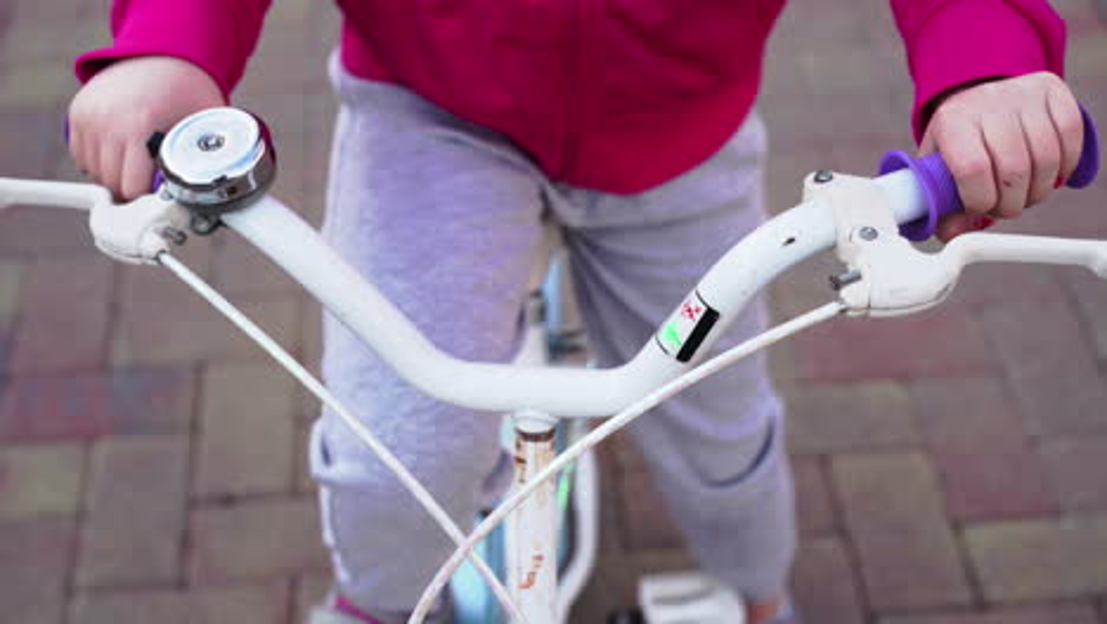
Would you mind estimating how wide the bicycle bell is, in cm?
5.3
How far does the purple handlebar grip at pixel (949, 185) extend at its longest, in cm?
10.6
Quick check: how far is the bicycle bell at pixel (216, 161) from the purple handlebar grip at pixel (949, 185), in cm?
35.6
